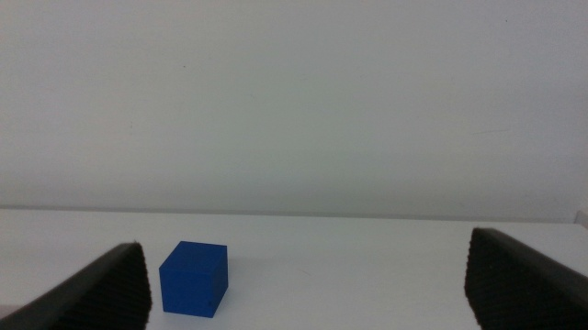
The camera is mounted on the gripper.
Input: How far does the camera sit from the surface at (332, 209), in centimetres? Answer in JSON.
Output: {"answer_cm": 65.6}
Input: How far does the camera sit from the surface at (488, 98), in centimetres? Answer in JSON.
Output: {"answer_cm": 58.6}
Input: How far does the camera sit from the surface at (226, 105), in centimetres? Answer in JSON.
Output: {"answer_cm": 59.6}
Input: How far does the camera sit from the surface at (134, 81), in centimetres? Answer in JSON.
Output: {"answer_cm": 58.5}
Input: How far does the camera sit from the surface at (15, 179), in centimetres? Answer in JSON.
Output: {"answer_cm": 64.2}
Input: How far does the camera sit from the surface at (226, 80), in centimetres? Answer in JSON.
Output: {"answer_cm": 58.2}
